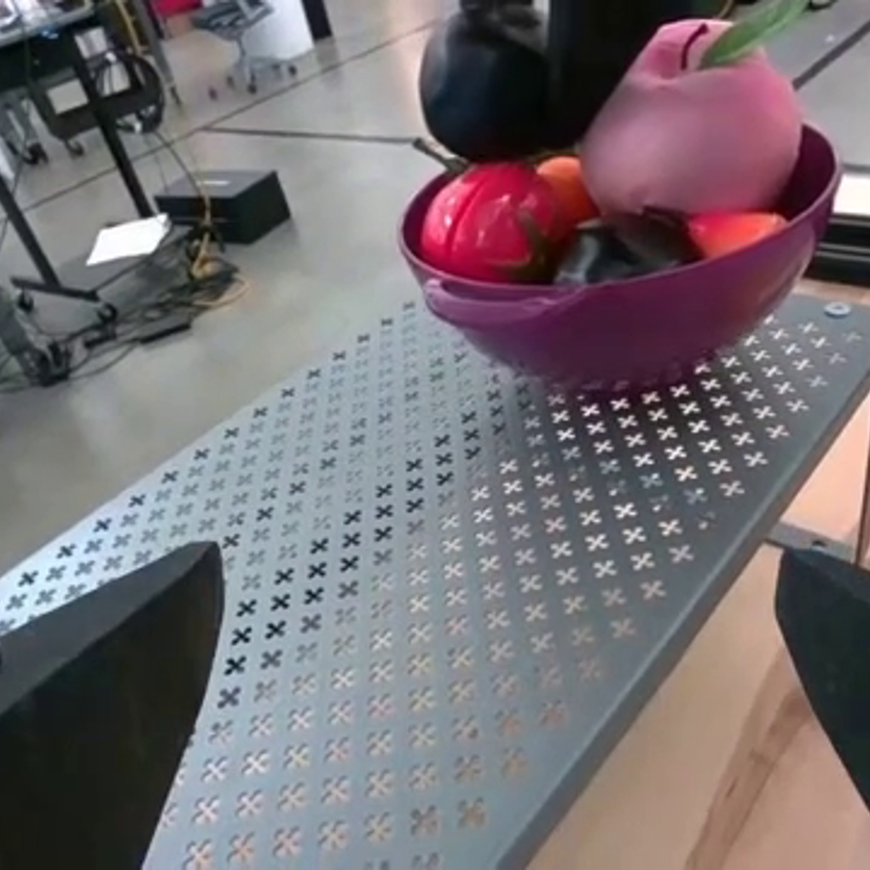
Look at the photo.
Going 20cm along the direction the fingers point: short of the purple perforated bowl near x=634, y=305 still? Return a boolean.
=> false
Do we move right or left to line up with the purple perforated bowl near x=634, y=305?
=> right
